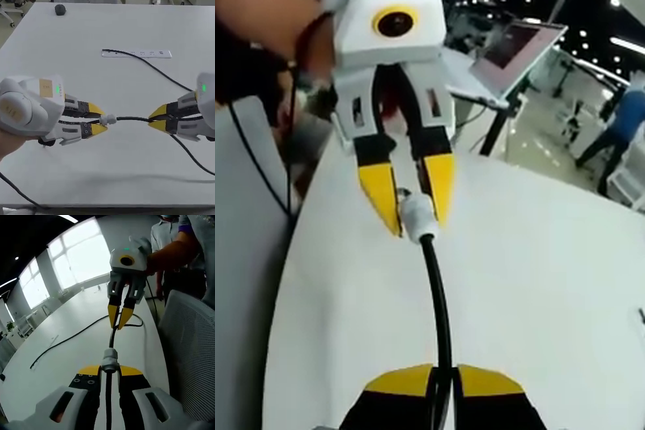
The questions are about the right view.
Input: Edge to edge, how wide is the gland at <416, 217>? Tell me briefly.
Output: 19 mm or so.
